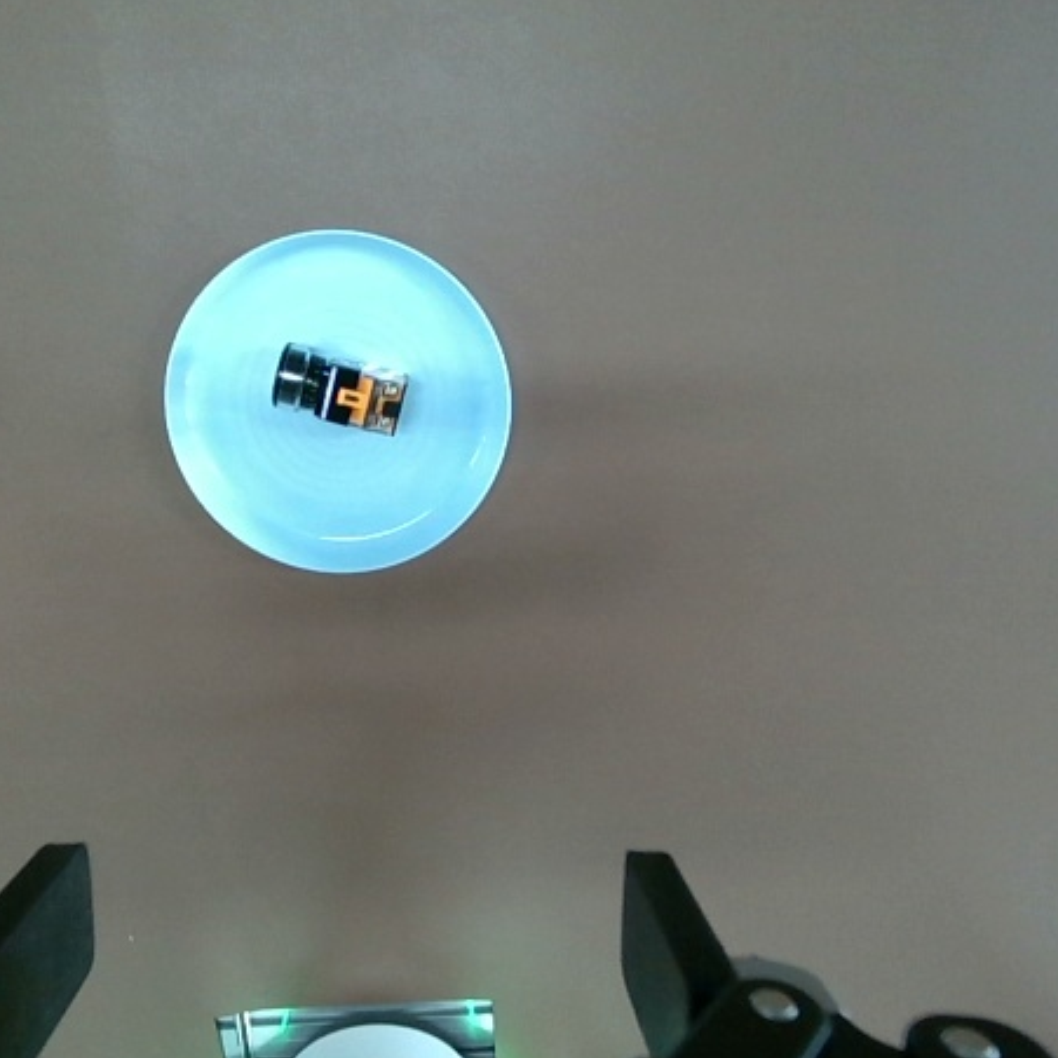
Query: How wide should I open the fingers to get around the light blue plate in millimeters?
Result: 184 millimeters
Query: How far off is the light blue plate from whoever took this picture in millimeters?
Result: 516 millimeters
